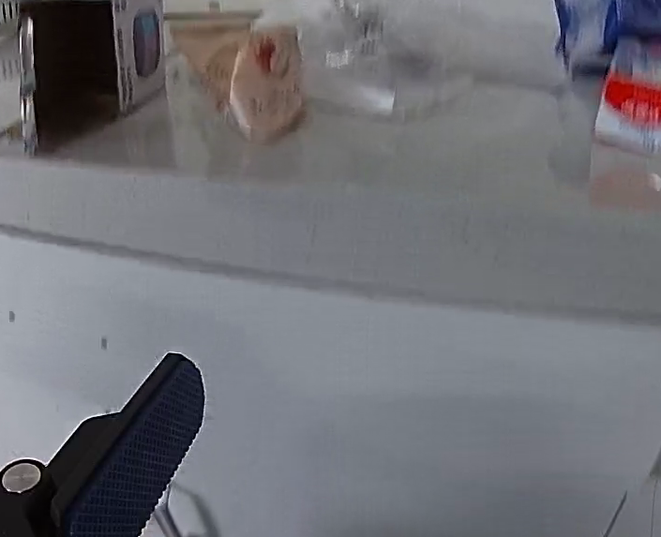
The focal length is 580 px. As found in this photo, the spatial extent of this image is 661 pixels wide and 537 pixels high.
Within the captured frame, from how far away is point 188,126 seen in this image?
0.32 meters

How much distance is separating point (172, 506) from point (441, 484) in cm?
26.7

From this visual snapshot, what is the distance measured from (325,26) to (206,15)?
18.43 inches

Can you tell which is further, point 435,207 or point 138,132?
point 138,132

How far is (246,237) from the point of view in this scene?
0.895 ft

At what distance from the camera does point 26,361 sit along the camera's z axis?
42.2 cm

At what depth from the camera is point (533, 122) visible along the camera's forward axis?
31.4 cm

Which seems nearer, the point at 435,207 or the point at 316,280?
the point at 435,207

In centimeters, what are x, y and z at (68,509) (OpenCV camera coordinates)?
(-4.0, 3.7, 7.5)

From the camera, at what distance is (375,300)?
274 mm

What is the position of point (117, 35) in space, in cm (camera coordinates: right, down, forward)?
(-13.7, -13.8, 32.1)

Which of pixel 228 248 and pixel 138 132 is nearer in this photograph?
pixel 228 248

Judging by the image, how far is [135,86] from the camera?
35.6 centimetres

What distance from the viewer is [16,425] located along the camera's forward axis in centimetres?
51.2

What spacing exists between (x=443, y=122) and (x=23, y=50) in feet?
0.79

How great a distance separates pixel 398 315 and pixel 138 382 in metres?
0.20

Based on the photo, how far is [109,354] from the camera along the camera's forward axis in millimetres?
372

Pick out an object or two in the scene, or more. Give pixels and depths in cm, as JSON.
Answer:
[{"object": "blue wrapper", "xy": [616, 10], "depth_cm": 37.0}, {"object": "brown bag", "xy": [262, 81], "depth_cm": 30.5}, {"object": "carton", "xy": [641, 102], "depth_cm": 26.8}, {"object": "box", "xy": [93, 62], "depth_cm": 31.6}]
